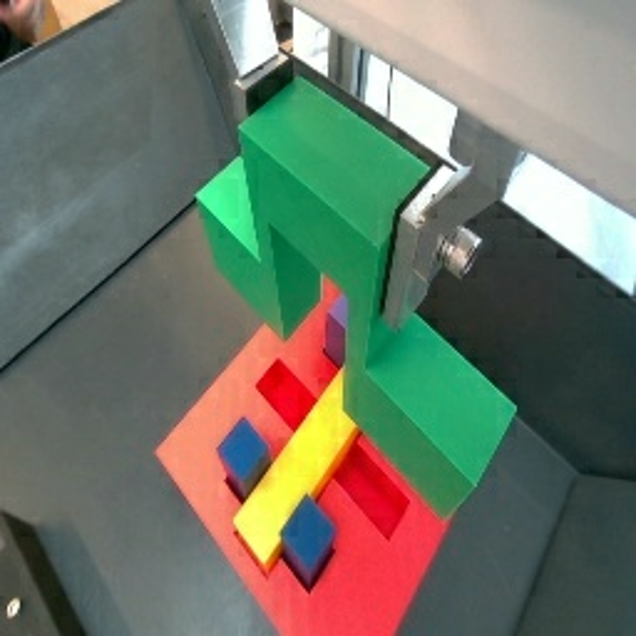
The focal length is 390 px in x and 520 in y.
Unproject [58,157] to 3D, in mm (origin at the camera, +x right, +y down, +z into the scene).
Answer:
(-309, -147, 470)

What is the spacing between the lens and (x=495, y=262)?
14.52 inches

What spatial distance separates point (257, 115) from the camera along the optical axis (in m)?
0.14

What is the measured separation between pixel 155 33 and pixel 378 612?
57.6 centimetres

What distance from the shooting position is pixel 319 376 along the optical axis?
1.292ft

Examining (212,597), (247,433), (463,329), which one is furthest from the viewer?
(463,329)

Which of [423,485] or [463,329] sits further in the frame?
[463,329]

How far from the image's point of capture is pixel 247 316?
1.592 ft

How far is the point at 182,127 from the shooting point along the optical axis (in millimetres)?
549

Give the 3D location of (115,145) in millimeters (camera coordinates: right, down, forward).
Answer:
(-256, -169, 504)

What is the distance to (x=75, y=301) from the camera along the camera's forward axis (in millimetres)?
486

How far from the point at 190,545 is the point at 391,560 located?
193mm

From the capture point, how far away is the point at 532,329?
372mm

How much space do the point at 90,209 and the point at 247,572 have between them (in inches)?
15.28

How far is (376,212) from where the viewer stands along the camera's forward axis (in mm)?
117

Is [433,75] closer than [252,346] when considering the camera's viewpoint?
Yes

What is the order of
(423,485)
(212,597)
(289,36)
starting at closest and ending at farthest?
(423,485)
(212,597)
(289,36)

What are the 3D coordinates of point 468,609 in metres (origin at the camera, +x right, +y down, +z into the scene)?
(0.146, 0.203, 0.356)

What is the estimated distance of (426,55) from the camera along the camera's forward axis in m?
0.07

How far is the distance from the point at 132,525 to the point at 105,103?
1.276 feet

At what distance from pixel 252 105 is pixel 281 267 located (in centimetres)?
5.6

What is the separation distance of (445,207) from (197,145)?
0.53 metres
